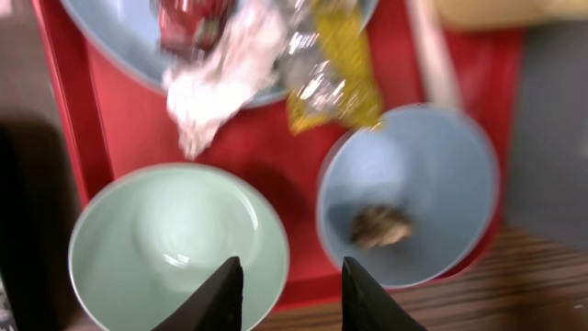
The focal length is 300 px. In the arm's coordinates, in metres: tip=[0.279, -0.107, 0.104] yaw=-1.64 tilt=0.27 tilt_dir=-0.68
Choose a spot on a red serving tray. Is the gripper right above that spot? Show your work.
Red serving tray: pixel (121, 133)
Going straight down, the gripper lands at: (265, 174)
Gap right in the picture ~ -0.093 m
Gap up in the picture ~ 0.030 m
Picture right, in the arm's axes = (cos(yaw), sin(yaw)) = (cos(-1.64), sin(-1.64)) = (-0.069, -0.998)
Picture up, in the arm's axes = (-sin(yaw), cos(yaw)) = (0.998, -0.069)
Move = gap right * picture right + gap up * picture up = -0.093 * (-0.069, -0.998) + 0.030 * (0.998, -0.069) = (0.036, 0.091) m
New position = tip + move = (0.279, -0.107) + (0.036, 0.091) = (0.315, -0.016) m
Length of the move = sqrt(0.036**2 + 0.091**2) = 0.098 m
Lined up (within 0.02 m)? 0.098 >= 0.02, so no
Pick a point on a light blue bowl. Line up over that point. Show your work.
Light blue bowl: pixel (419, 165)
Going straight down, the gripper lands at: (265, 174)
Gap right in the picture ~ 0.117 m
Gap up in the picture ~ 0.004 m
Picture right, in the arm's axes = (cos(yaw), sin(yaw)) = (cos(-1.64), sin(-1.64)) = (-0.069, -0.998)
Picture up, in the arm's axes = (-sin(yaw), cos(yaw)) = (0.998, -0.069)
Move = gap right * picture right + gap up * picture up = 0.117 * (-0.069, -0.998) + 0.004 * (0.998, -0.069) = (-0.004, -0.117) m
New position = tip + move = (0.279, -0.107) + (-0.004, -0.117) = (0.275, -0.224) m
Length of the move = sqrt((-0.004)**2 + (-0.117)**2) = 0.117 m
Already lined up (within 0.02 m)? 0.117 >= 0.02, so no
